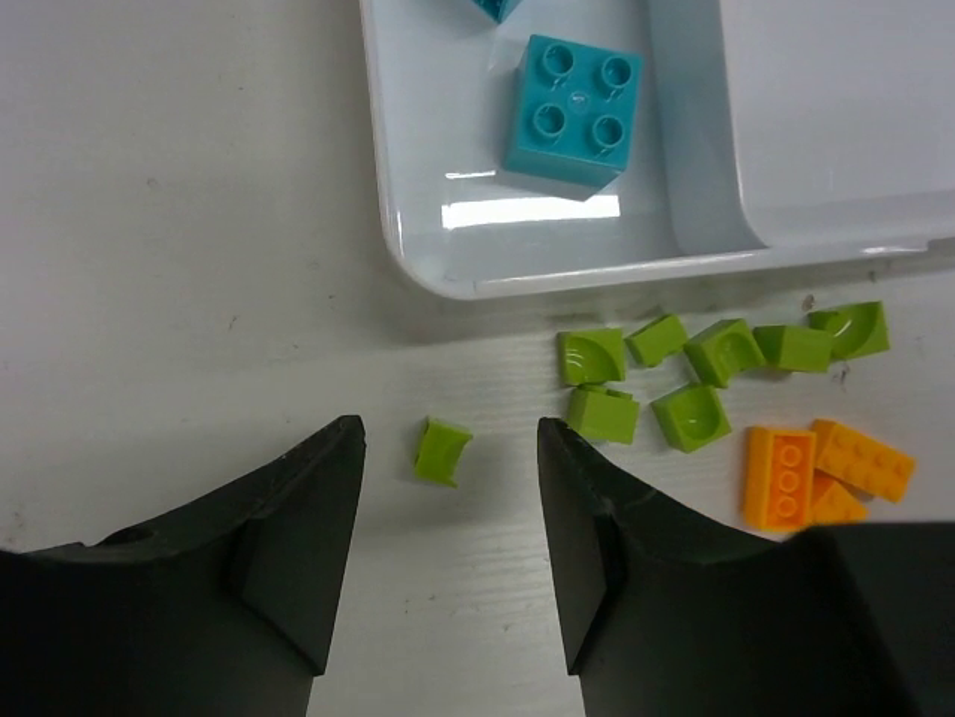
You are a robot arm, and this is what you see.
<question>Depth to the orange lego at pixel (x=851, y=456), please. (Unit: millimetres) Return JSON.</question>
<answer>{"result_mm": 183}</answer>
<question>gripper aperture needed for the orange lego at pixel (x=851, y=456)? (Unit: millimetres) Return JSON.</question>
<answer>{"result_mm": 16}</answer>
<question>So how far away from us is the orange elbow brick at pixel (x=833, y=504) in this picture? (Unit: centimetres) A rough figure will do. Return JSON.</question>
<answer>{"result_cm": 18}</answer>
